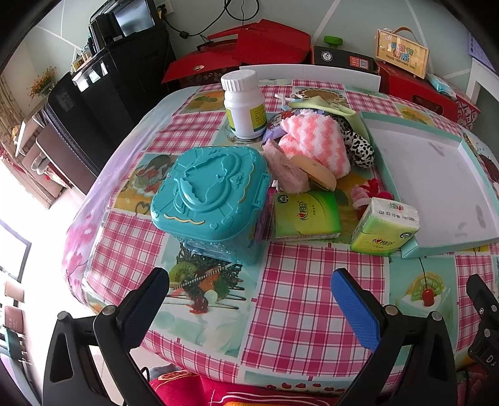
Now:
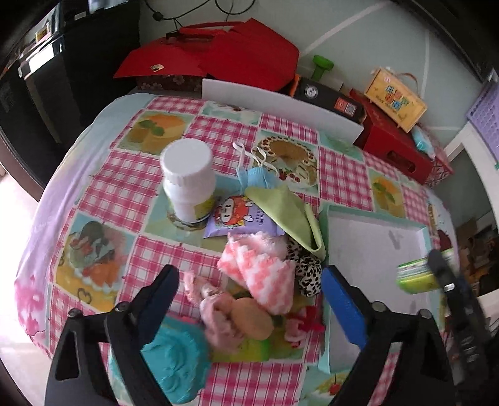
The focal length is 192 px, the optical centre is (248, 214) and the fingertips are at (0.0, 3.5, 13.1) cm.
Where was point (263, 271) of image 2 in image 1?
[311, 124]
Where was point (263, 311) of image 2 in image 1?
[321, 164]
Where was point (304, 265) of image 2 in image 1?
[349, 133]
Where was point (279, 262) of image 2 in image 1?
[323, 116]
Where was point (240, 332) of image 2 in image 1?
[300, 169]
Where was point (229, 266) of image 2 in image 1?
[285, 147]
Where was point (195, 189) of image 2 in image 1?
[249, 92]
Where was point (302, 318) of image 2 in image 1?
[365, 186]
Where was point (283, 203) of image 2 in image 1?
[321, 99]
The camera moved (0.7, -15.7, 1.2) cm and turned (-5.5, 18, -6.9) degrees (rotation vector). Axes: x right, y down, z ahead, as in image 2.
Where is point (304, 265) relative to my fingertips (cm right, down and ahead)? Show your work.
Match in image 1: (349, 133)
Lens distortion: too large to triangulate
Depth by eye ≈ 19.5 cm
Right of the camera ≈ 6.0 cm
Down from the camera ≈ 5.4 cm
Offset = (right, down, depth) - fingertips = (6.0, 5.4, 19.5) - (0.0, 3.5, 13.1) = (6.0, 1.9, 6.4) cm
Between the fingers? no
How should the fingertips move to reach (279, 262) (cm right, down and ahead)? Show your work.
Match in image 1: (323, 116)
Lens distortion: too large to triangulate
Depth by eye ≈ 16.9 cm
Right of the camera = (x - centre x) · depth / focal length = (279 - 248) · 16.9 / 192 = 2.7 cm
Down from the camera = (y - centre y) · depth / focal length = (262 - 214) · 16.9 / 192 = 4.2 cm
Offset = (right, down, depth) - fingertips = (2.7, 4.2, 16.9) - (0.0, 3.5, 13.1) = (2.7, 0.7, 3.8) cm
Between the fingers? no
